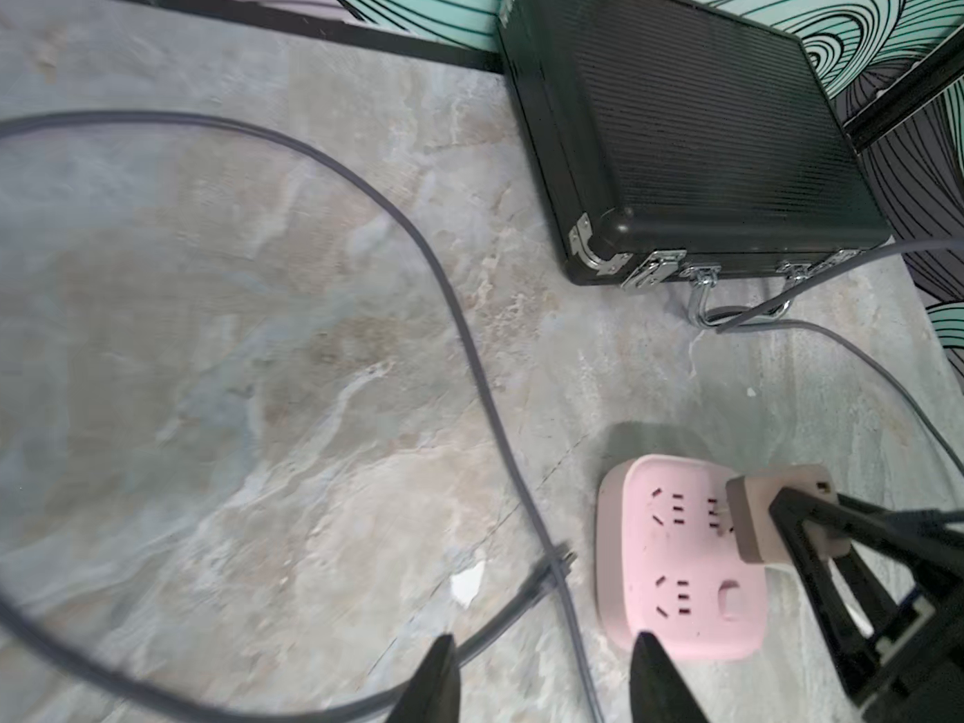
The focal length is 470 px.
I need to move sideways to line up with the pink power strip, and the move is 0.068 metres to the right.
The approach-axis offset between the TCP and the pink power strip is 0.108 metres.
